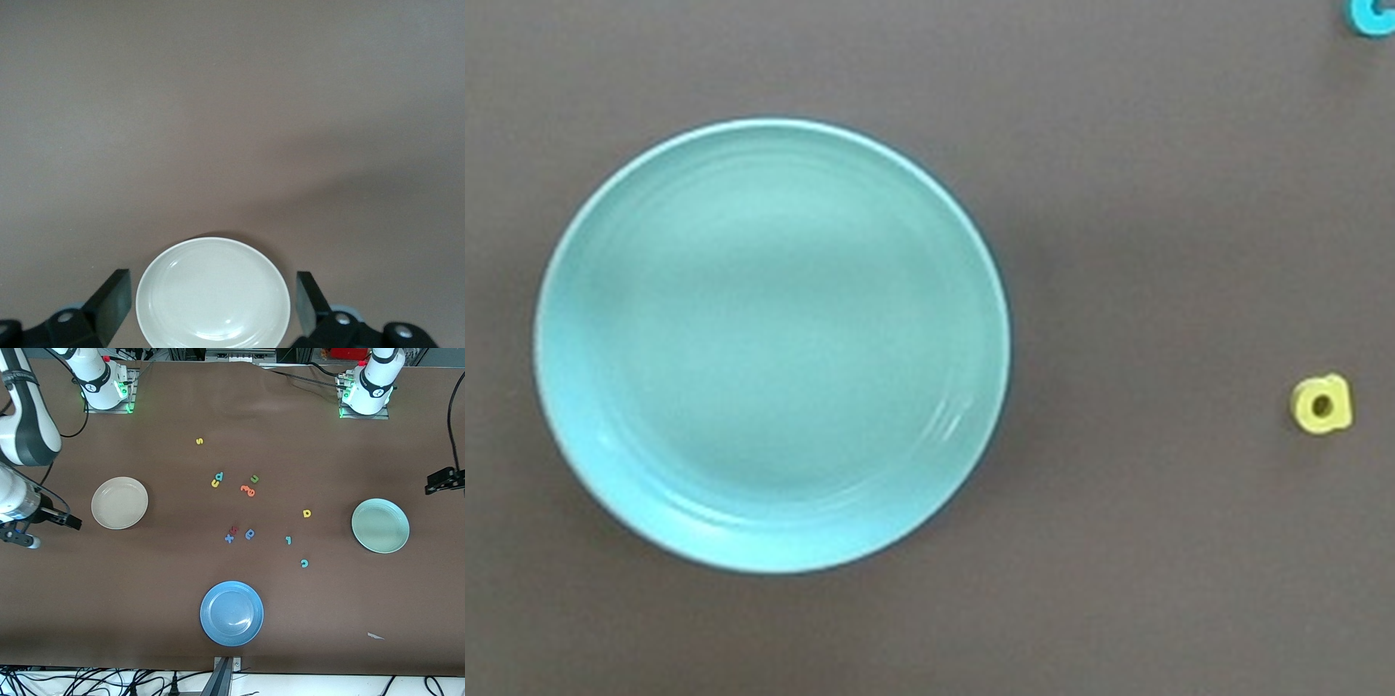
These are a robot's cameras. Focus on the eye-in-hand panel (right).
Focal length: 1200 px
Measure the width of the green plate at (771, 343) from the image.
Approximately 7.8 in.

Estimate how far from the lens the green plate at (771, 343) is.
Approximately 20.5 in.

